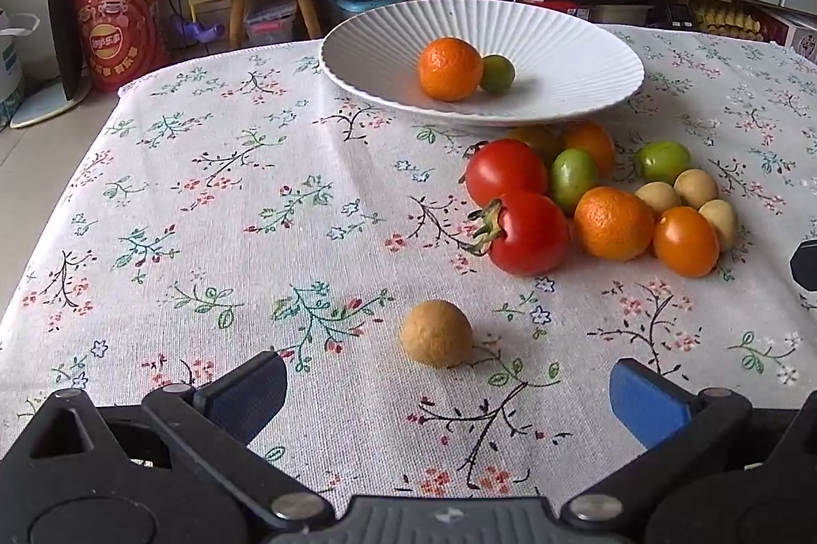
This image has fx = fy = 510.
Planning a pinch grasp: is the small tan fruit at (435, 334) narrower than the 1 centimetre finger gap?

no

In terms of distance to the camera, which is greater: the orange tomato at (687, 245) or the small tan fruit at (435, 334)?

the orange tomato

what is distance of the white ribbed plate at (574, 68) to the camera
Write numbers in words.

thirty-two centimetres

